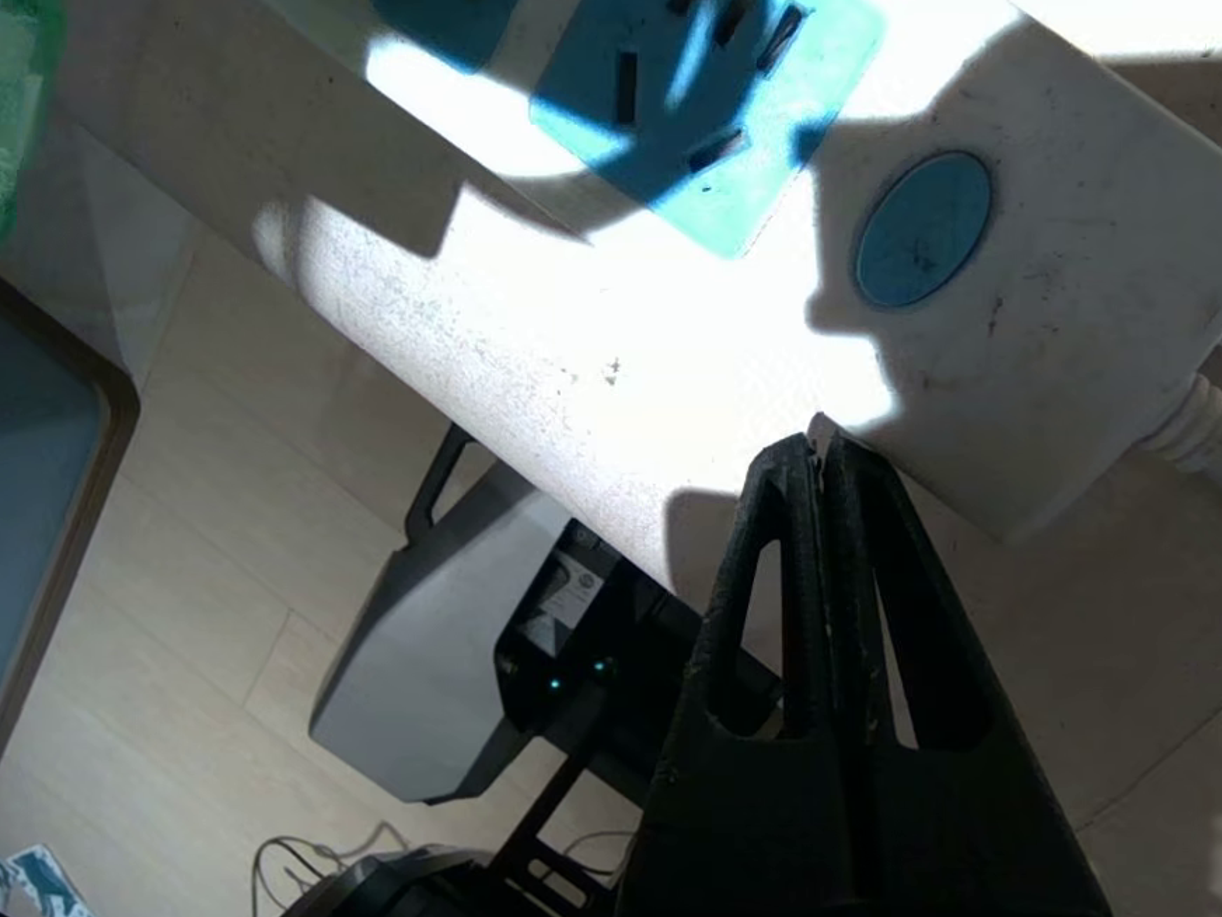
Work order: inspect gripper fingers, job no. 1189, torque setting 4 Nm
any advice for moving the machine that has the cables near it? Check whether any of the cables are attached and free them first, then lift it slowly with a firm grip so nothing snags.
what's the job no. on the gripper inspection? Job no. 1189
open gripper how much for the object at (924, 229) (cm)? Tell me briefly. Something like 1.4 centimeters.
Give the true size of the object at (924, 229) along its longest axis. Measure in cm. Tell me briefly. 2.1 centimeters, roughly.
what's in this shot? A black two-fingered gripper points at a brightly lit white surface with blue patches, with a grey and black device showing two small lights and some cables on a pale plank-patterned floor.
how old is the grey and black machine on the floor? Can't tell its age from the photo.
